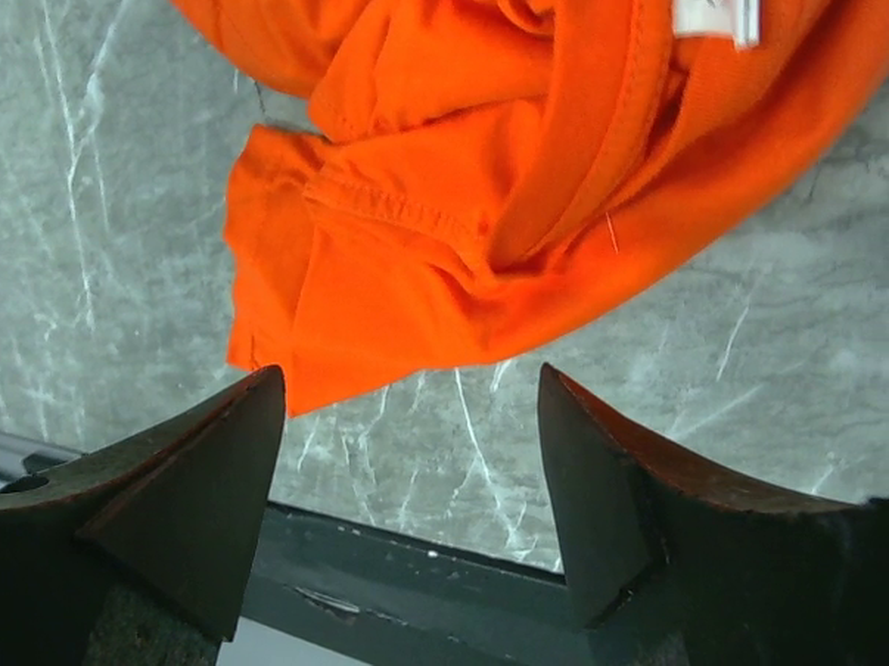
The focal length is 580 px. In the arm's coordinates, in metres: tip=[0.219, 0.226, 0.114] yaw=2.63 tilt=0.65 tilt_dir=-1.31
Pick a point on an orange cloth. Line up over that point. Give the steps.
Orange cloth: at (468, 237)
Spot straight below the gripper: (520, 278)
Gap right in the image ~ -0.021 m
Gap up in the image ~ 0.012 m
Image right, in the arm's axes = (cos(yaw), sin(yaw)) = (cos(2.63), sin(2.63)) = (-0.872, 0.490)
Image up, in the arm's axes = (-sin(yaw), cos(yaw)) = (-0.490, -0.872)
Move = gap right * image right + gap up * image up = -0.021 * (-0.872, 0.490) + 0.012 * (-0.490, -0.872) = (0.012, -0.021) m
New position = tip + move = (0.219, 0.226) + (0.012, -0.021) = (0.231, 0.205) m
Length of the move = sqrt(0.012**2 + (-0.021)**2) = 0.024 m
Lined up before the move (within 0.02 m)? 0.024 >= 0.02, so no
